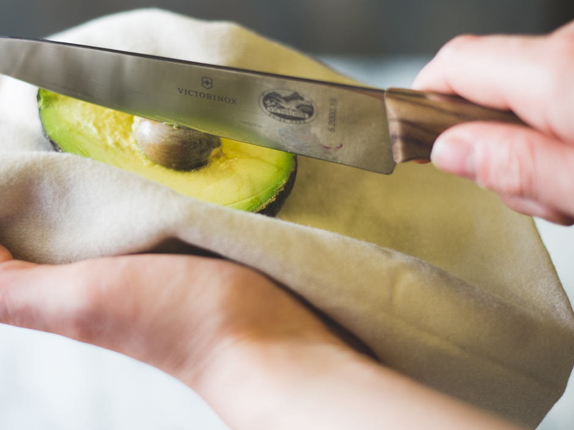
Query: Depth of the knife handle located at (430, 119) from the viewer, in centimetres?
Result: That's 23.7 centimetres.
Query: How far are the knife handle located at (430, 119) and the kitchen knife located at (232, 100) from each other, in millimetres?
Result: Just about 76 millimetres.
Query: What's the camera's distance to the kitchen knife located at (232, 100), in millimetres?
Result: Close to 261 millimetres.
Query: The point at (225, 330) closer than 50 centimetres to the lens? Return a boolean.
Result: true
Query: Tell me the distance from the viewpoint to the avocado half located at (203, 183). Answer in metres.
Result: About 0.283 metres.
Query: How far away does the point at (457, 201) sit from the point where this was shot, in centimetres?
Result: Roughly 31.2 centimetres.
